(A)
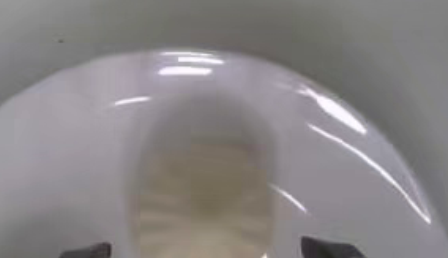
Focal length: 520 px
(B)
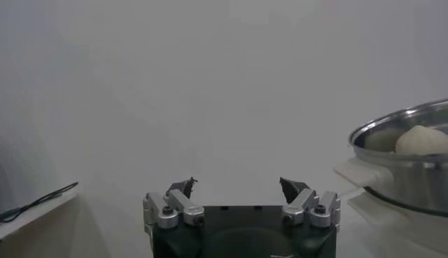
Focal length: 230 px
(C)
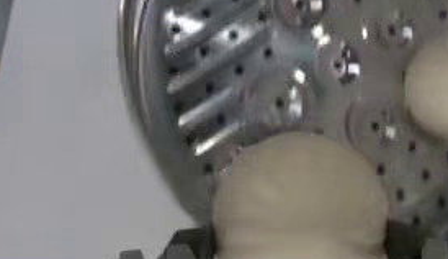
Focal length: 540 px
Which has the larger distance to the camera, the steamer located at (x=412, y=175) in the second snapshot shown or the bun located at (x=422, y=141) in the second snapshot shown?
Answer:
The bun.
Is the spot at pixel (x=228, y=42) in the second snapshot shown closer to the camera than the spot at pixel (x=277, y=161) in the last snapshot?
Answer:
No.
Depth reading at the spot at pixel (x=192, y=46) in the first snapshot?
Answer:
313 millimeters.
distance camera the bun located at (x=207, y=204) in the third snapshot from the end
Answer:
299 millimeters.
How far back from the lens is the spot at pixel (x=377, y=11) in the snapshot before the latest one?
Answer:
565 millimeters.
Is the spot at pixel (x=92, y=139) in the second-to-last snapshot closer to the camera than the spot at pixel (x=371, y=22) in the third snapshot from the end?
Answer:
No.
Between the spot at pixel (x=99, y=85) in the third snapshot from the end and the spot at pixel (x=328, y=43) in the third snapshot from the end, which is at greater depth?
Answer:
The spot at pixel (x=328, y=43) in the third snapshot from the end.
